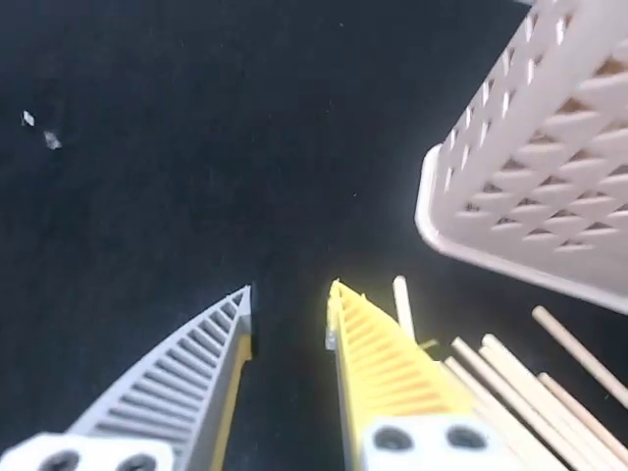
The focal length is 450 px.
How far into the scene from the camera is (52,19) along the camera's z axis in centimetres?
24.9

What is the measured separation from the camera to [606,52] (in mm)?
130

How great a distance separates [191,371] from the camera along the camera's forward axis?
0.095 m

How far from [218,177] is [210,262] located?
4.6 cm

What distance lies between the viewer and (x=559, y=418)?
0.611ft

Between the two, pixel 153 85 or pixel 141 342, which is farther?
pixel 153 85

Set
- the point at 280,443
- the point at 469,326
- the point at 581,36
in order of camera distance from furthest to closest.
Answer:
the point at 469,326, the point at 280,443, the point at 581,36

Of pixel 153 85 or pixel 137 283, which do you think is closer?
pixel 137 283

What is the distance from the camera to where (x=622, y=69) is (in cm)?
13.1

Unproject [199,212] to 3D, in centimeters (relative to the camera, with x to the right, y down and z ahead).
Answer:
(-4.8, -0.8, 20.7)

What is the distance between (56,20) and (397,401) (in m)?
0.270

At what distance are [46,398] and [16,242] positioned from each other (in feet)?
0.217

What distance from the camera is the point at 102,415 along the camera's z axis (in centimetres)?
8.0

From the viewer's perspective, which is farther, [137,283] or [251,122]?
[251,122]

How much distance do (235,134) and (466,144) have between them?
0.114m

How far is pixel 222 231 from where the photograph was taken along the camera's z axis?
204mm

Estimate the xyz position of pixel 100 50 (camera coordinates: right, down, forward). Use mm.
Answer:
(-110, -97, 244)

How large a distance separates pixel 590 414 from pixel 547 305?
0.049 meters

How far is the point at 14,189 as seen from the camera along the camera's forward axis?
7.70 inches

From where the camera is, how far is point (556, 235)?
7.51 inches

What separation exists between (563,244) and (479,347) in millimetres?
58

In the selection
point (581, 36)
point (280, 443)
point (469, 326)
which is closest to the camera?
point (581, 36)

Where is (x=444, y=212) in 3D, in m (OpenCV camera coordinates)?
(0.066, -0.008, 0.207)
